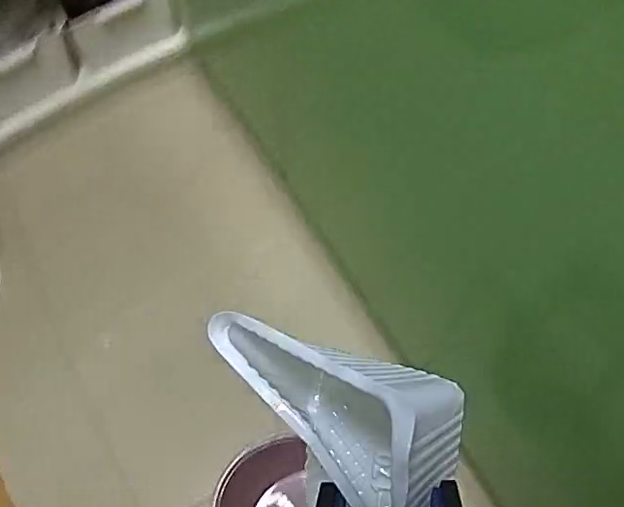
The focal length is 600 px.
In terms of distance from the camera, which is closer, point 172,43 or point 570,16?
point 570,16

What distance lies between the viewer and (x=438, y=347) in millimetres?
719

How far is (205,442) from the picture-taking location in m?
0.850

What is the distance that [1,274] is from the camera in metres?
0.992

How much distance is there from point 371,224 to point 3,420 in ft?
2.198

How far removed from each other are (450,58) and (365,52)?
0.135 meters

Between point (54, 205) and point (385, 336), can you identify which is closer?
point (385, 336)

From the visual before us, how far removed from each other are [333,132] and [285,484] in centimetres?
48.0

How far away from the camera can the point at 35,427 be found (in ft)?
2.820

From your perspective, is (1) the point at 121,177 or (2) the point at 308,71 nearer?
(2) the point at 308,71

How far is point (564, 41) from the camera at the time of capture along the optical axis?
0.298 metres

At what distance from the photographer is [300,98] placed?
2.454 feet

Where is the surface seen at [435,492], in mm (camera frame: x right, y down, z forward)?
(24, 47, 109)

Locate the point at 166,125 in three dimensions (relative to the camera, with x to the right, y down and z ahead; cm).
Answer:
(-28.8, -25.7, 113.9)

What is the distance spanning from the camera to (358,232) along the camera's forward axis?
0.801 m

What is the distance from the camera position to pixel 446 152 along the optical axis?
0.485 metres

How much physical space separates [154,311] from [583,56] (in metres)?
0.800

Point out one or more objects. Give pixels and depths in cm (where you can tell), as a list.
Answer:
- round purple bin (261, 503): 78.2 cm
- clear ribbed plastic tray (374, 406)
